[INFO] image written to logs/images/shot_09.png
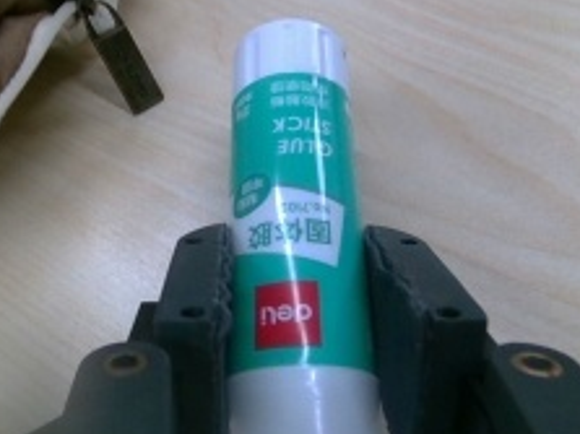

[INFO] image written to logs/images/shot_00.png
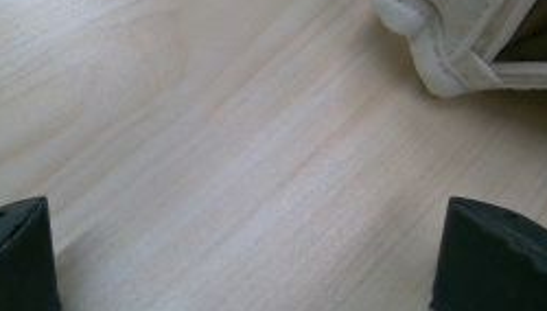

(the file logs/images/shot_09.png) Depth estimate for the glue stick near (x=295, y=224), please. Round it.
9 cm.
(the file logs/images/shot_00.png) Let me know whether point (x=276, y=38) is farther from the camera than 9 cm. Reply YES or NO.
YES.
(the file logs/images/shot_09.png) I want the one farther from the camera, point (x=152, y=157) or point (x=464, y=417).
Point (x=152, y=157).
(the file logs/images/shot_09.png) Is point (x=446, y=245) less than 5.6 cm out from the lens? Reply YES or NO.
NO.
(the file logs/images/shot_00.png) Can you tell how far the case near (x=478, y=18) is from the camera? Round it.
13 cm.
